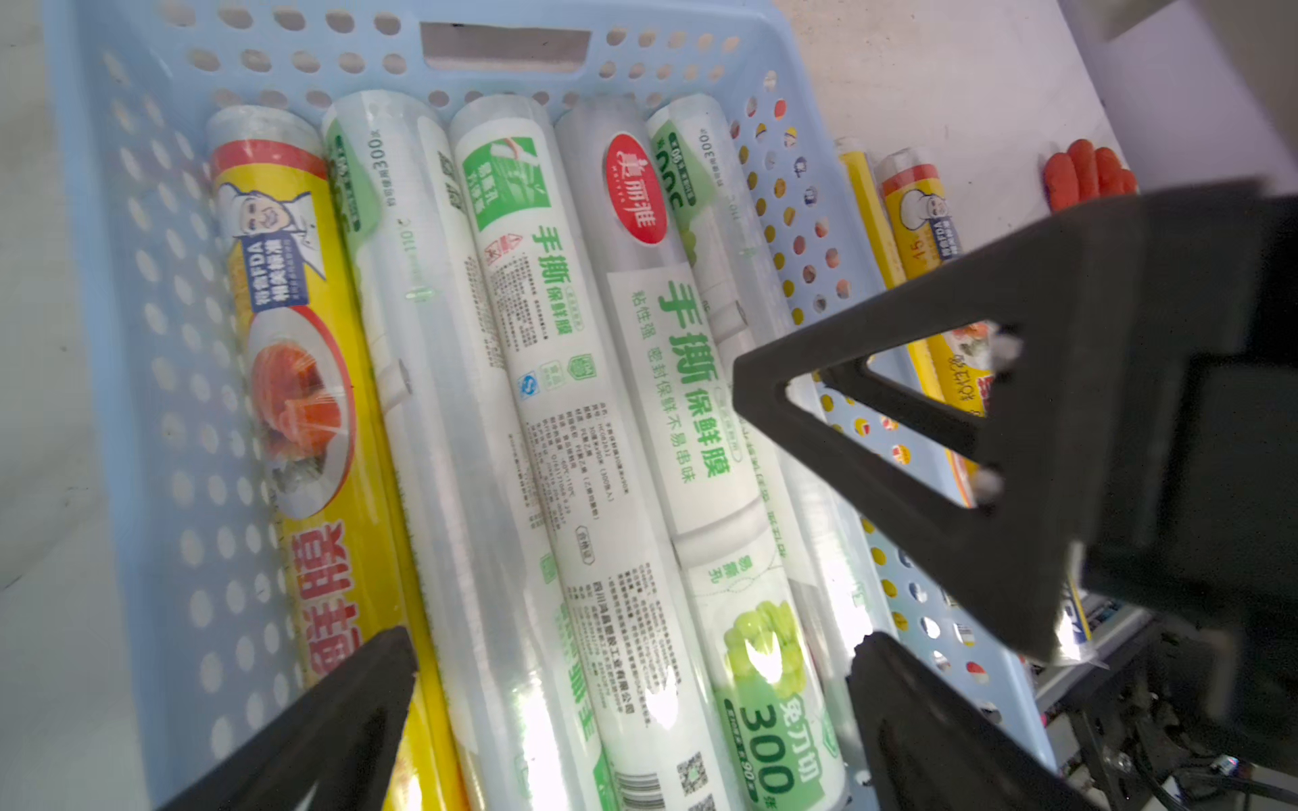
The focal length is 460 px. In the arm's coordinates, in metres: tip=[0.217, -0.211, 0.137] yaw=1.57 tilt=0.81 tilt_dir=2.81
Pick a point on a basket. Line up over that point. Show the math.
Basket: pixel (107, 392)
Going straight down, the gripper lands at: (568, 605)
Gap right in the image: about -0.119 m
Gap up in the image: about 0.053 m
Image right, in the arm's axes = (cos(yaw), sin(yaw)) = (cos(1.57), sin(1.57)) = (0.001, 1.000)
Image up, in the arm's axes = (-sin(yaw), cos(yaw)) = (-1.000, 0.001)
Move = gap right * image right + gap up * image up = -0.119 * (0.001, 1.000) + 0.053 * (-1.000, 0.001) = (-0.053, -0.119) m
New position = tip + move = (0.217, -0.211) + (-0.053, -0.119) = (0.164, -0.330) m
Distance to move = sqrt((-0.053)^2 + (-0.119)^2) = 0.130 m
Lined up already (within 0.02 m)? 0.130 >= 0.02, so no
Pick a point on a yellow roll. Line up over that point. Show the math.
Yellow roll: pixel (309, 450)
Going straight down, the gripper lands at: (568, 605)
Gap right in the image: about -0.090 m
Gap up in the image: about 0.049 m
Image right, in the arm's axes = (cos(yaw), sin(yaw)) = (cos(1.57), sin(1.57)) = (0.001, 1.000)
Image up, in the arm's axes = (-sin(yaw), cos(yaw)) = (-1.000, 0.001)
Move = gap right * image right + gap up * image up = -0.090 * (0.001, 1.000) + 0.049 * (-1.000, 0.001) = (-0.049, -0.090) m
New position = tip + move = (0.217, -0.211) + (-0.049, -0.090) = (0.168, -0.301) m
Distance to move = sqrt((-0.049)^2 + (-0.090)^2) = 0.102 m
Lined up already (within 0.02 m)? 0.102 >= 0.02, so no
